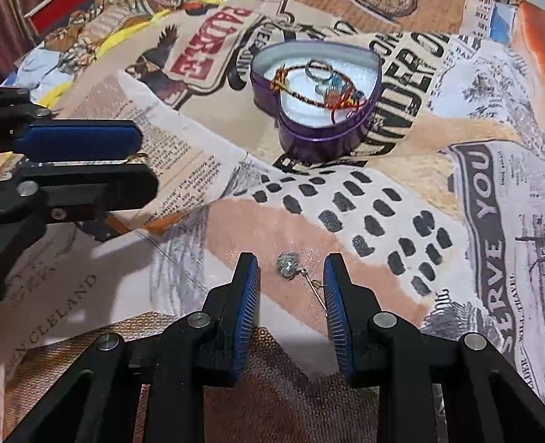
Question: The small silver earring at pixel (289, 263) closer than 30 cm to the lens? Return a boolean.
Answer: True

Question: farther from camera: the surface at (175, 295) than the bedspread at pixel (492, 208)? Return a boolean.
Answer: False

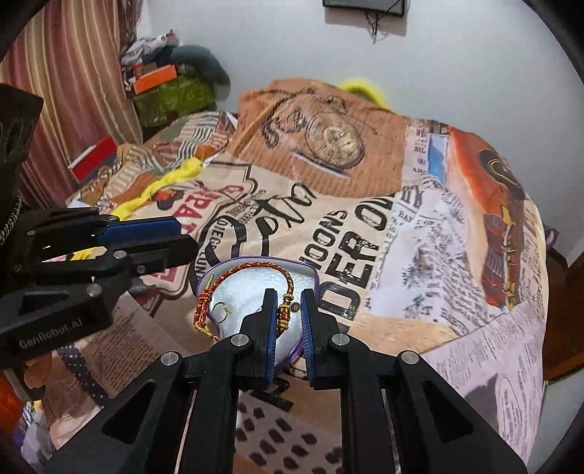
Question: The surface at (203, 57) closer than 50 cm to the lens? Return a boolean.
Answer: False

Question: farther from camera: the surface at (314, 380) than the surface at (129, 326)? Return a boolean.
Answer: False

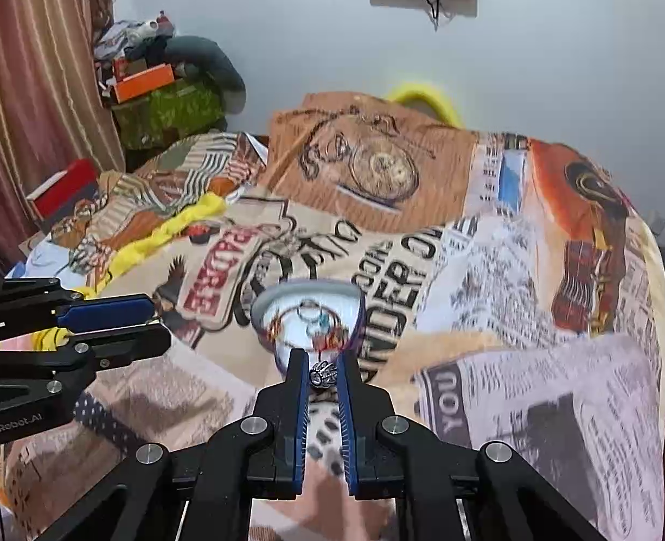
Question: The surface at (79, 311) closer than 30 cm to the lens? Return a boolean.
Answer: True

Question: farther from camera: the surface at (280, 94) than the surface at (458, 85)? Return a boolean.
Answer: True

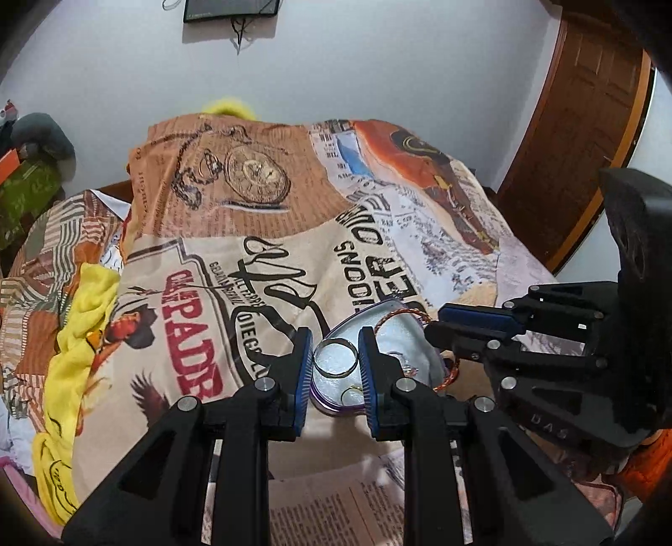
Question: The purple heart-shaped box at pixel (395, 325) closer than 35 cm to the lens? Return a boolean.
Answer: True

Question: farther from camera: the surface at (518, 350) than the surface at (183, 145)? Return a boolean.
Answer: False

